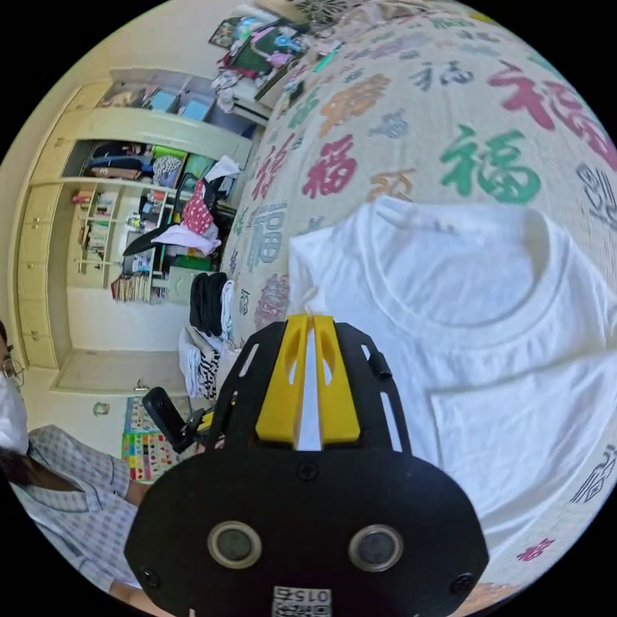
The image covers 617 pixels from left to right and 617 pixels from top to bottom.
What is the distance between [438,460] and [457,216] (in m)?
0.204

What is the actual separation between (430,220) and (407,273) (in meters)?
0.053

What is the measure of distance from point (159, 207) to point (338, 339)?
219.5 cm

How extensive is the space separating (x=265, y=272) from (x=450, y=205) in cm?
32.3

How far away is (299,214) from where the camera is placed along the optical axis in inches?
12.03

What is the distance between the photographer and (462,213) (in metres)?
0.120

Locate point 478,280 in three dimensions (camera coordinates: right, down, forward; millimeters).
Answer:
(124, -23, 110)

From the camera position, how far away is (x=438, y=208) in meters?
0.137

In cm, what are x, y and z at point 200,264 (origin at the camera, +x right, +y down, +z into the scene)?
(-114.0, -48.3, 187.9)

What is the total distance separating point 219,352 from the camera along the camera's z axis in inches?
20.63

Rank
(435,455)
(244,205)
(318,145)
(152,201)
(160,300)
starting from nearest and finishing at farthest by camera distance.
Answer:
(435,455) < (318,145) < (244,205) < (152,201) < (160,300)

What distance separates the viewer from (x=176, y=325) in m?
2.143

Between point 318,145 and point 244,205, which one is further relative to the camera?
point 244,205

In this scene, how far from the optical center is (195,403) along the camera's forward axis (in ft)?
5.239

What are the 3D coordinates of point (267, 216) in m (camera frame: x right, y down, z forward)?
(-0.089, -0.201, 0.397)

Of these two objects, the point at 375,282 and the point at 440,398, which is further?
the point at 375,282

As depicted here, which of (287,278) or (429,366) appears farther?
(287,278)

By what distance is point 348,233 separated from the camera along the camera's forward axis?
220 millimetres

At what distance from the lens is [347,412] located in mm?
63

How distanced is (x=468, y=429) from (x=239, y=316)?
18.40 inches

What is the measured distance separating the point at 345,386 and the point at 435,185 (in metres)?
0.190

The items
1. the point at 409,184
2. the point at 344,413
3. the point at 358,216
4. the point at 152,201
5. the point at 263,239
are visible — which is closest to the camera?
the point at 344,413

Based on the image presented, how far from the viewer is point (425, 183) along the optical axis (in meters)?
0.146
